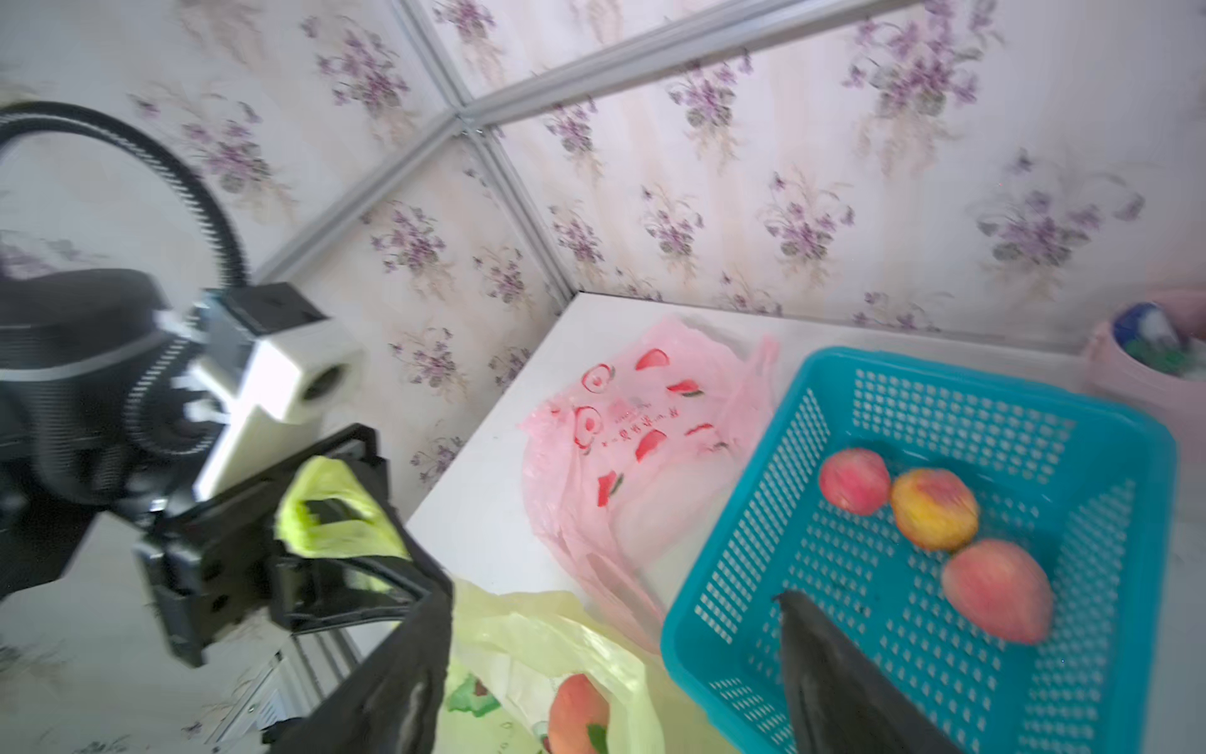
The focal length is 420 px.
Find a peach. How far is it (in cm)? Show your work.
Location: (994, 582)
Edges: (978, 626), (1029, 555)
Size in the image = √((1029 - 978)² + (626 - 555)²) = 87 px
True size ≈ 6.5 cm
Distance = focal length · true size / size in the image = 420 · 6.5 / 87 = 31.4 cm
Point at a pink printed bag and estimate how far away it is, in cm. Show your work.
Location: (647, 438)
Edges: (572, 575), (690, 328)
Size in the image = √((690 - 572)² + (575 - 328)²) = 274 px
True size ≈ 37.3 cm
Distance = focal length · true size / size in the image = 420 · 37.3 / 274 = 57.2 cm
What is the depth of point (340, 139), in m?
0.619
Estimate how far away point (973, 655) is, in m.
0.355
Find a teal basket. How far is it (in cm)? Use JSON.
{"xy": [1065, 462], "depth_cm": 37.3}
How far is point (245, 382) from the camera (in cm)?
16.0
